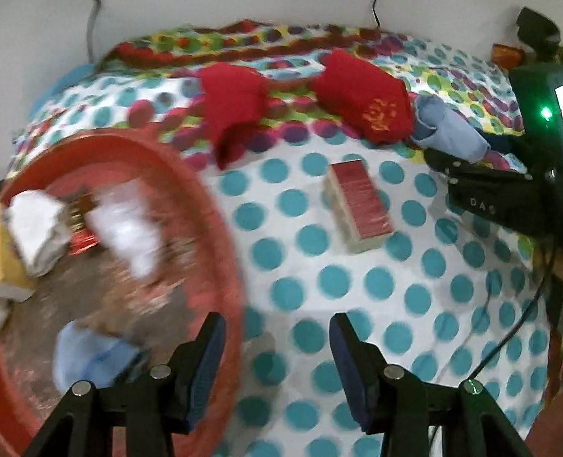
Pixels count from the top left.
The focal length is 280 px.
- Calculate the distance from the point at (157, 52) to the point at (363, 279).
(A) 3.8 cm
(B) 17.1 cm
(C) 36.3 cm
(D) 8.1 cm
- C
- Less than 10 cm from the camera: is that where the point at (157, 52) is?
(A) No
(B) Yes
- A
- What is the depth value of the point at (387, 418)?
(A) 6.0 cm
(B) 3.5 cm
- A
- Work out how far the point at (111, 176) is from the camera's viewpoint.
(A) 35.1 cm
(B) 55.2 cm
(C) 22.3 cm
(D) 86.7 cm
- C
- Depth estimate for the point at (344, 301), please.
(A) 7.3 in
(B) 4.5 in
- A
